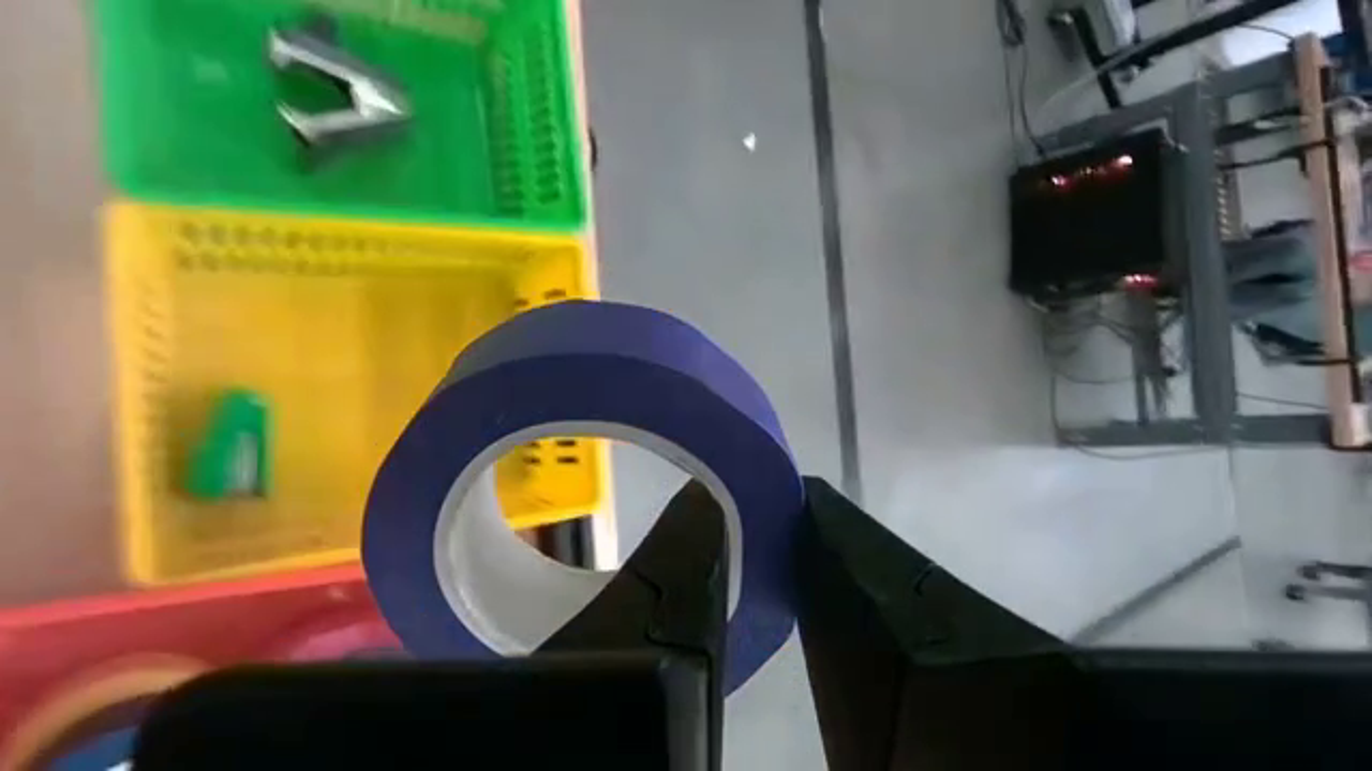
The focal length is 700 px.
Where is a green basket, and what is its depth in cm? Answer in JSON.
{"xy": [479, 168], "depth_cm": 31.7}
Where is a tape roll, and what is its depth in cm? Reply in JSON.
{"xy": [588, 367], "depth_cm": 9.1}
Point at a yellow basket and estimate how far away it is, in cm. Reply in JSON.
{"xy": [311, 311], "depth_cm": 26.8}
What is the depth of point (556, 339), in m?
0.095
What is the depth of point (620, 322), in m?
0.101
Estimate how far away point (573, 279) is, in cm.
28.6
